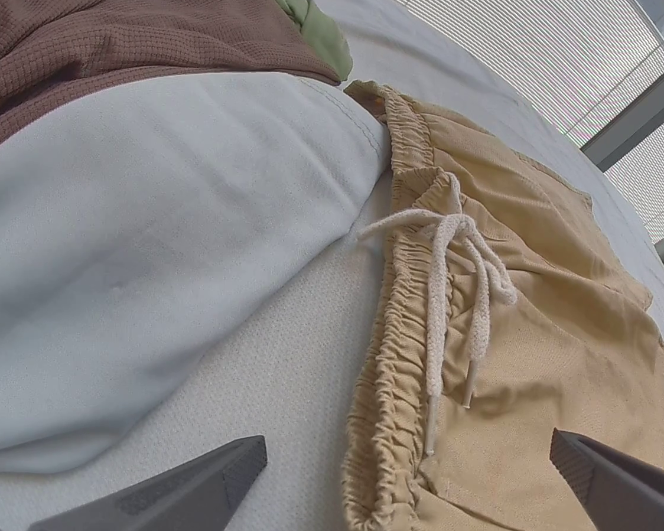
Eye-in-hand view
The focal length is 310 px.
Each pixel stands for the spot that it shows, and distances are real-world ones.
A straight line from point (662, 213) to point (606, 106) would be 697 millimetres long.
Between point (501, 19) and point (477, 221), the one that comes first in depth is point (477, 221).
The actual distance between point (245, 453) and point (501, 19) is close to 1336 millimetres.
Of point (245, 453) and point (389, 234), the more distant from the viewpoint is point (389, 234).
